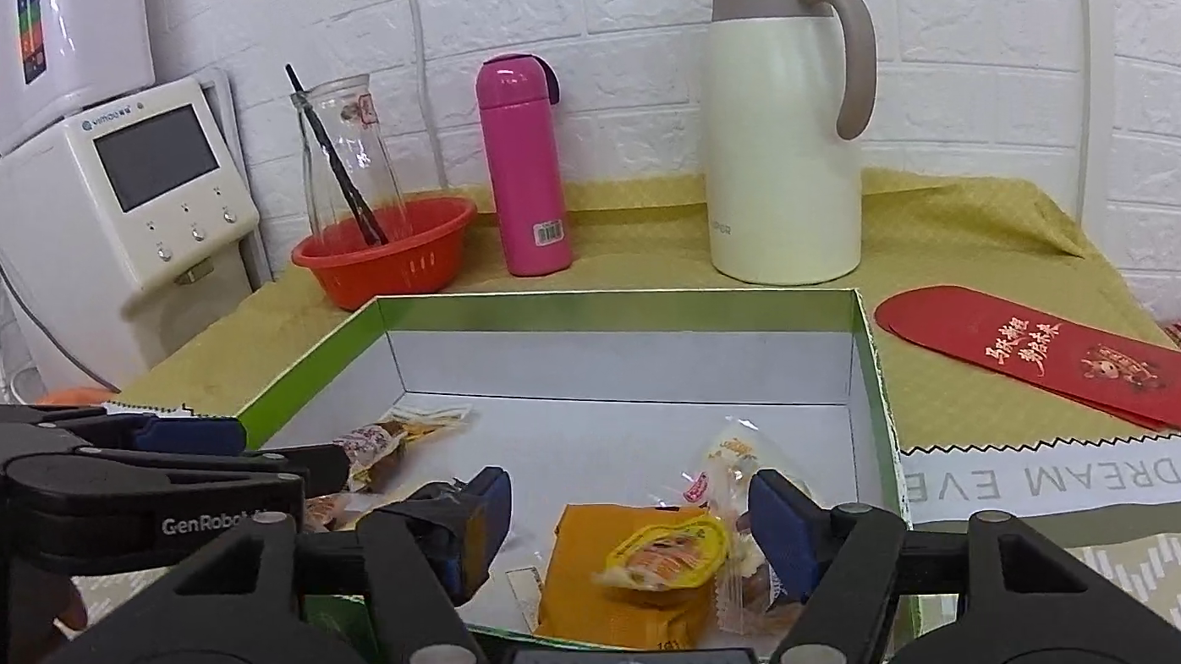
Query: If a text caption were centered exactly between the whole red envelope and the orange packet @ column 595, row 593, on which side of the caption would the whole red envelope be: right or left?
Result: Right.
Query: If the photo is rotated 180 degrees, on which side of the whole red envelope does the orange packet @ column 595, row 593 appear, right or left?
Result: Right.
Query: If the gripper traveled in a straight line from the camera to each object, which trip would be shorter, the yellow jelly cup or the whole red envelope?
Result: The yellow jelly cup.
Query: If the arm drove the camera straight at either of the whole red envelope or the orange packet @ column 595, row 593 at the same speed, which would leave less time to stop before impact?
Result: The orange packet.
